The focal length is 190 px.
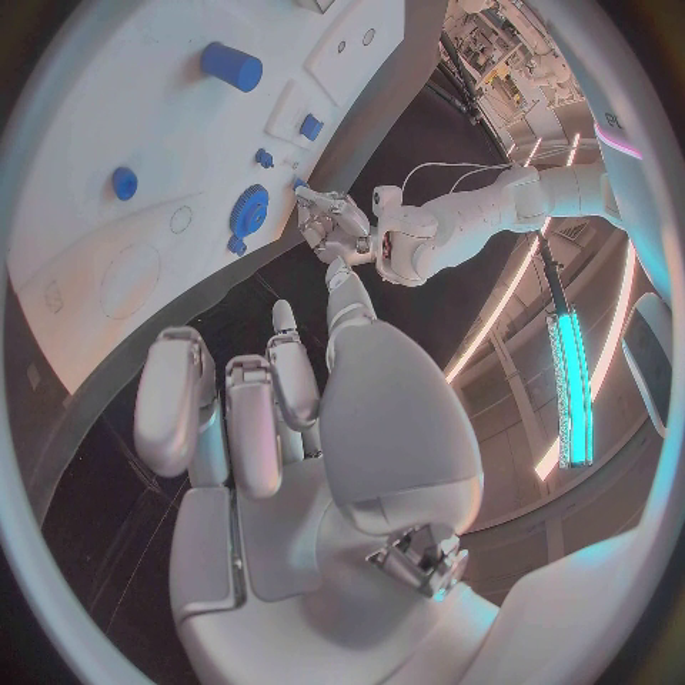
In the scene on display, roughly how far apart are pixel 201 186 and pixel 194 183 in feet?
0.044

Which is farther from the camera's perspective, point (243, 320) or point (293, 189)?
point (243, 320)

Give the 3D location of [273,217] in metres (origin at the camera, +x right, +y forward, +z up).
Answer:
(-0.108, 0.295, 0.172)

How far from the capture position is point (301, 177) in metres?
0.284

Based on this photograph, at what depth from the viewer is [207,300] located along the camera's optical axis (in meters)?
0.264

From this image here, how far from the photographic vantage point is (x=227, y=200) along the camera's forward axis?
169 mm

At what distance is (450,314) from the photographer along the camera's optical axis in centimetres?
112.2

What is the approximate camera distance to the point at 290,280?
875mm

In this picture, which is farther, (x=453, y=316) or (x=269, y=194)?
(x=453, y=316)

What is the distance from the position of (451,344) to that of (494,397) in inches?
72.49

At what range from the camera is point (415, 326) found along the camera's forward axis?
1140 mm

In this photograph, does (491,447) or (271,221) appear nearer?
(271,221)

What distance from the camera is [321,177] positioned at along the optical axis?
35.4 cm

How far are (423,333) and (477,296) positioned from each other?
462mm

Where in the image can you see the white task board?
[86,270]

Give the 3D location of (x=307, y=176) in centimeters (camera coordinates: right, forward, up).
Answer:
(-5.1, 29.6, 24.0)

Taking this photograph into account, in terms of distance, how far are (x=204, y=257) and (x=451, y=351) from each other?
140.2 cm

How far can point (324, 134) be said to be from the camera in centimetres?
23.0

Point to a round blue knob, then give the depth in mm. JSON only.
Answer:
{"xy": [249, 213], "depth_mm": 200}
